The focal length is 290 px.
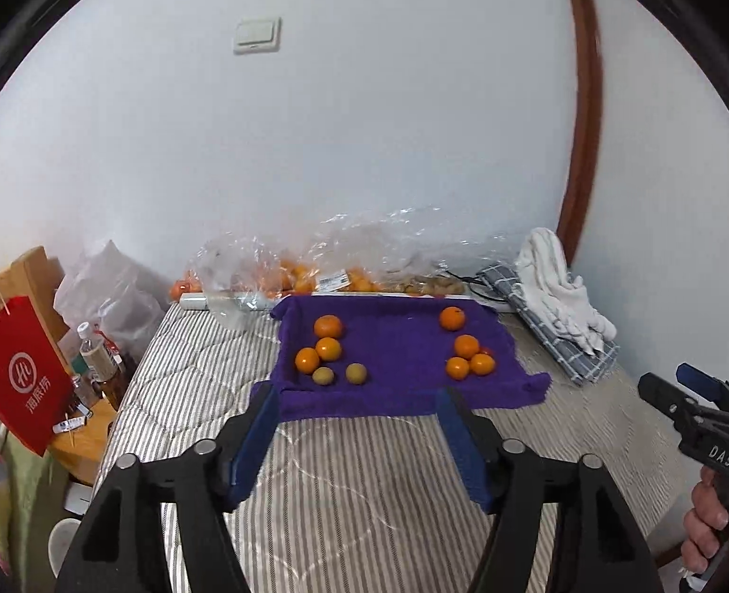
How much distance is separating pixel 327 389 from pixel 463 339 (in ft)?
0.70

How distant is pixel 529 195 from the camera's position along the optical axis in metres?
0.62

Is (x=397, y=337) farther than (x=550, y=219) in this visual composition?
No

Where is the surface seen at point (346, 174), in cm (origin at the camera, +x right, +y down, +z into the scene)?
(-3.6, -24.2, 54.2)

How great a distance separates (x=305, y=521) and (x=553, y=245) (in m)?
0.60

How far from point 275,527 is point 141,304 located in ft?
1.73

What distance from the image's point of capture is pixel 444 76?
45.9 cm

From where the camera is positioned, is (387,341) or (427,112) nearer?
(387,341)

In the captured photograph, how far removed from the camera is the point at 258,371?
369 millimetres

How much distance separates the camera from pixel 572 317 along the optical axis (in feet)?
1.41

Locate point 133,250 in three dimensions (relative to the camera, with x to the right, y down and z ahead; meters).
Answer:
(-0.539, -0.118, 0.519)

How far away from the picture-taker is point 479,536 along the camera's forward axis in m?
0.20

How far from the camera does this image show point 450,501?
233 mm

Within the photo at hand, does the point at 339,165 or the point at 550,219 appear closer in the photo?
the point at 339,165

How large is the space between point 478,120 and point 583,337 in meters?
0.49

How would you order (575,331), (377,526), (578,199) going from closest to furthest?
(377,526) → (575,331) → (578,199)

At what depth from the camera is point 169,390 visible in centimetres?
31.3

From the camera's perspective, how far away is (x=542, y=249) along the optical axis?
0.50 m

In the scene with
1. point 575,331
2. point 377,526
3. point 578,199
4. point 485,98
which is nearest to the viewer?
point 377,526

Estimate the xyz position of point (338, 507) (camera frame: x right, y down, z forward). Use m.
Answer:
(-0.024, 0.200, 0.223)

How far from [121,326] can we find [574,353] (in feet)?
2.83

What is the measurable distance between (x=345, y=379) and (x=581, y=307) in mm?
443

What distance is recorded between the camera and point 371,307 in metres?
0.49
